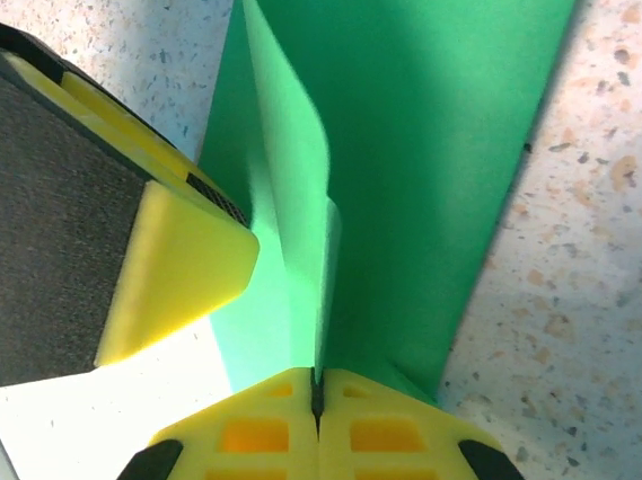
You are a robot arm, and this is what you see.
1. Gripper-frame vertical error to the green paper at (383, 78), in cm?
It's 5.9 centimeters up.
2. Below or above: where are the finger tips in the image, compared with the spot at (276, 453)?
In the image, the finger tips are above the spot at (276, 453).
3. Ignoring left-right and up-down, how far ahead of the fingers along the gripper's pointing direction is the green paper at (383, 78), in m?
Something like 0.037 meters.
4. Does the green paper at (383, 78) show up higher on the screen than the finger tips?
Yes.
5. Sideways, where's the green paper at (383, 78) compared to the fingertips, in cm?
Estimate: 1.4 centimeters to the right.
